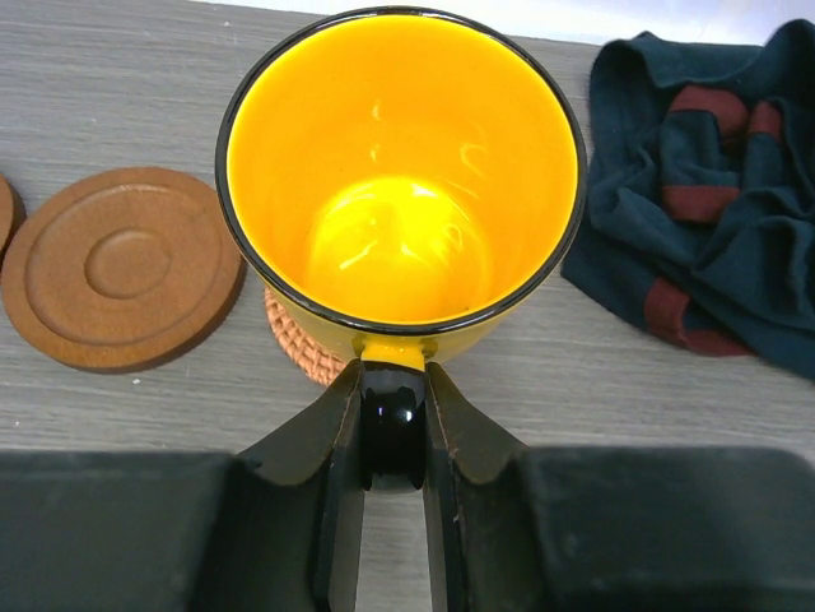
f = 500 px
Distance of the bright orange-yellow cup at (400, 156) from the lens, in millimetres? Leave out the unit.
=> 158
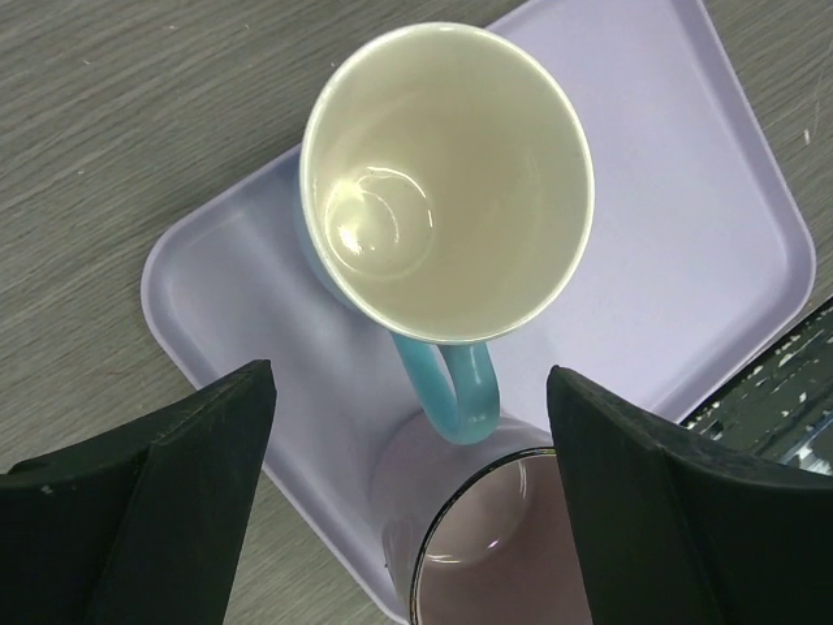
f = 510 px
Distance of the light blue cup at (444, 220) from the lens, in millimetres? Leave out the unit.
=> 224
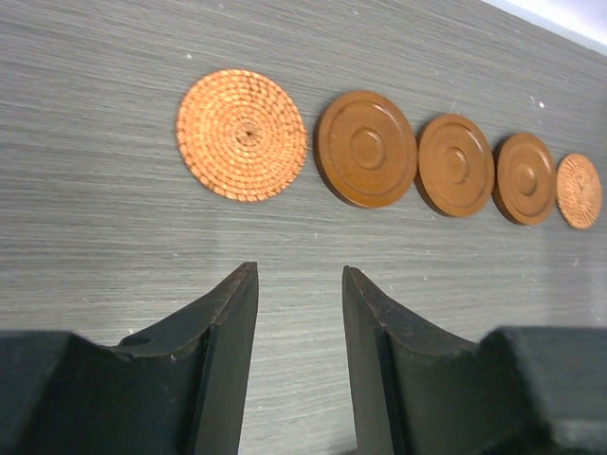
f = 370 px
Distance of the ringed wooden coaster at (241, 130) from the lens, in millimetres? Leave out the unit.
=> 295
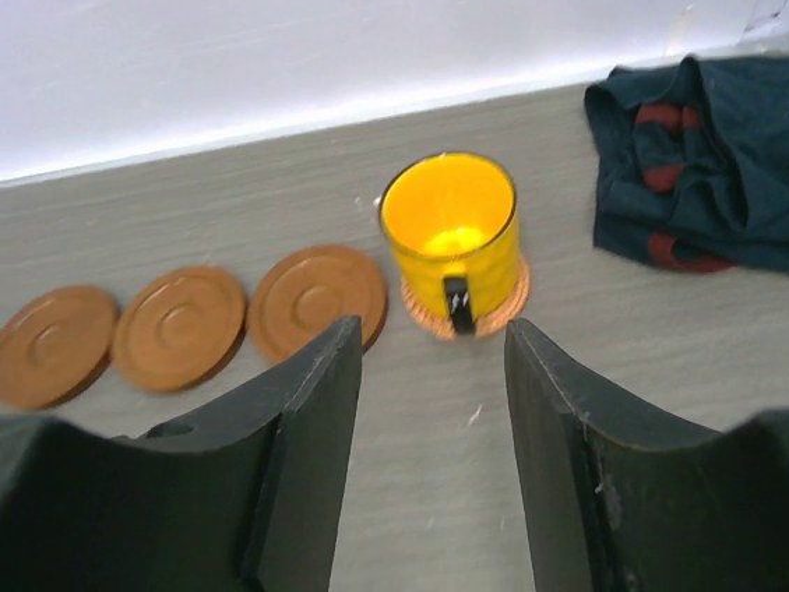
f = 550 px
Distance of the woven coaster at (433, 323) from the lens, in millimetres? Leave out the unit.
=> 401
